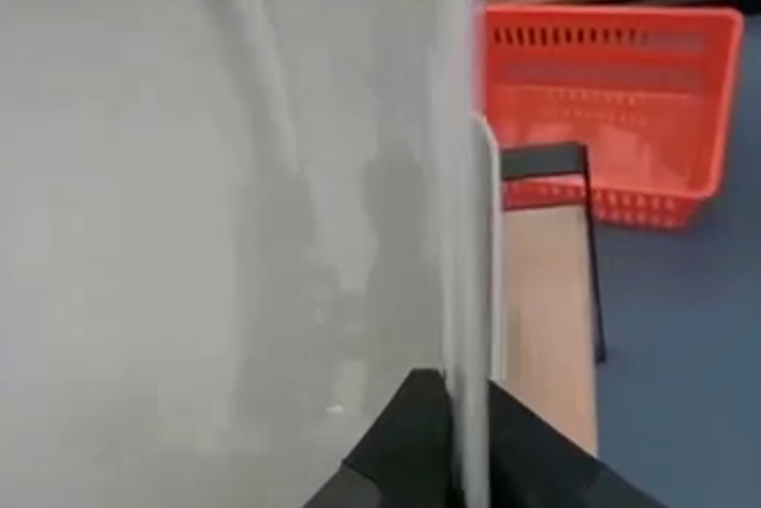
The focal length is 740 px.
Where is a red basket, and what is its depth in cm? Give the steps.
Position in the image: (609, 76)
Opposite edges: (608, 219), (614, 7)
Span in the image = sqrt((614 - 608)^2 + (219 - 7)^2) = 212 px
Physical span ≈ 12.0 cm
Distance from the camera = focal length * physical span / span in the image = 740 * 12.0 / 212 = 41.9 cm
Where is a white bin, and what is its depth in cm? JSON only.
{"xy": [53, 97], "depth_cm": 18.6}
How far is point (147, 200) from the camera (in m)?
0.18
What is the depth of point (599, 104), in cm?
44.4
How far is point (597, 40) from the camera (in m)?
0.43
